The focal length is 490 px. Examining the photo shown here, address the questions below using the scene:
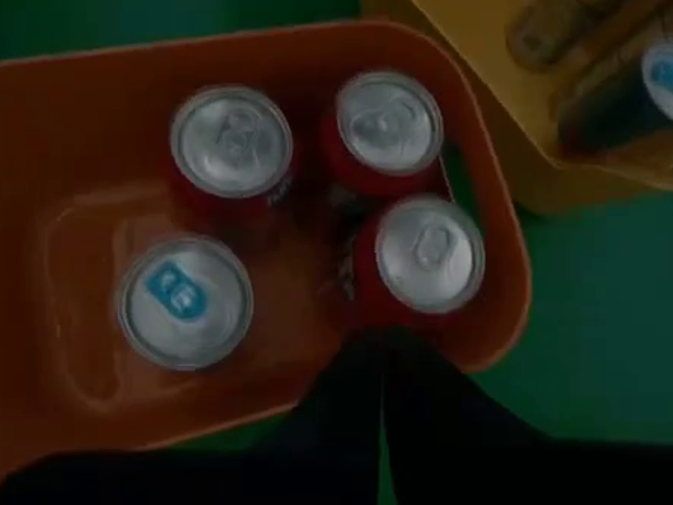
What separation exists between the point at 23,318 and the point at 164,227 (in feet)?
0.33

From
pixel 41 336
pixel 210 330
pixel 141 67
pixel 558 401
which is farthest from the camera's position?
pixel 558 401

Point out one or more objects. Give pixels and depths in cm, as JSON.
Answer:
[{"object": "red can", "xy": [430, 254], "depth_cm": 23.4}]

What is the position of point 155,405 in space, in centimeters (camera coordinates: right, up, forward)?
(-11.4, -9.6, 30.2)

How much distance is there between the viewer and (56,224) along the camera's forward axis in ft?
1.03

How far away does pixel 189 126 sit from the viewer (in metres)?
0.23

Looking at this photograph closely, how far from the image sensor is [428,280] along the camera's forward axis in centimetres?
23.1

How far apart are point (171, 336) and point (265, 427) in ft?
0.49

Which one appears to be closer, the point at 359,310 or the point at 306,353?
the point at 359,310

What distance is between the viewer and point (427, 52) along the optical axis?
10.63 inches

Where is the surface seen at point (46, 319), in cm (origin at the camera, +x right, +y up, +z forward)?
(-18.1, -4.2, 29.9)

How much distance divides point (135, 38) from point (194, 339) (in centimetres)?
26.3

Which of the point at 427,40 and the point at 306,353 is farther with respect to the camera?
the point at 306,353

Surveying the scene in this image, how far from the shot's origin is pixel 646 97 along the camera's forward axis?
0.895 ft

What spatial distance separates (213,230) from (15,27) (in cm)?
23.0

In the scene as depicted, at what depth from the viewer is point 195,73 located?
0.837 feet

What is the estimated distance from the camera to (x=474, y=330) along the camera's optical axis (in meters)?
0.26

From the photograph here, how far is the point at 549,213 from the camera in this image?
38.6 cm
